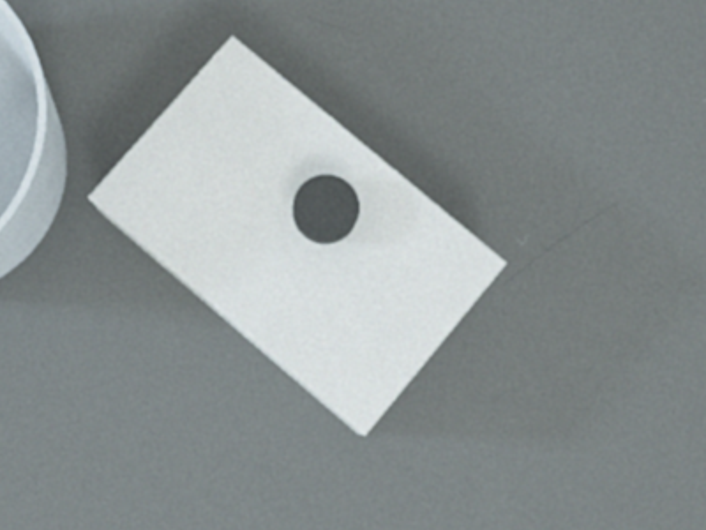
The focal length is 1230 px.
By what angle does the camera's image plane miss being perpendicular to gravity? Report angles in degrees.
around 7 deg
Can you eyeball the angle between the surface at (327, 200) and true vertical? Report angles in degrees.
around 90 deg
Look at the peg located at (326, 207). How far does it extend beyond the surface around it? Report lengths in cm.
around 0.7 centimeters
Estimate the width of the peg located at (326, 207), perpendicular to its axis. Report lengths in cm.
around 1.5 centimeters
